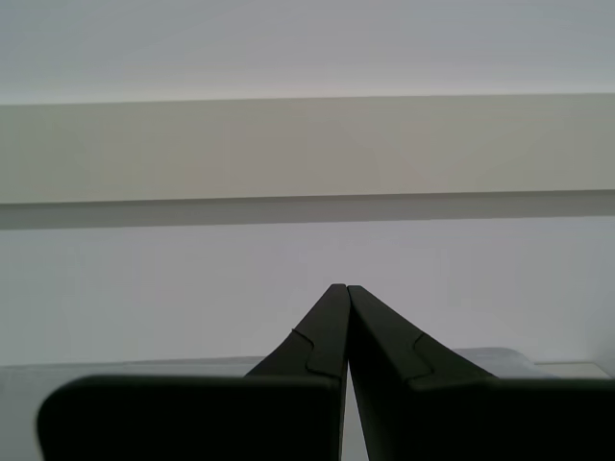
Prompt: Distance from camera to point (17, 230) minus distance to point (393, 365): what is it?
A) 40.0 centimeters B) 191.0 centimeters C) 87.4 centimeters D) 18.3 centimeters
Response: A)

Prompt: How far from the camera would you say point (86, 50) is?
A) 55.9 centimeters B) 39.0 centimeters
Response: B)

Prompt: How much distance separates the camera from point (219, 60)?
A) 69.1 centimeters B) 120.3 centimeters C) 39.6 centimeters D) 22.7 centimeters
Response: C)

Prompt: How far does point (452, 261) lie from the point of view of this shot?
A) 49.2 centimeters B) 83.2 centimeters C) 29.0 centimeters
Response: A)

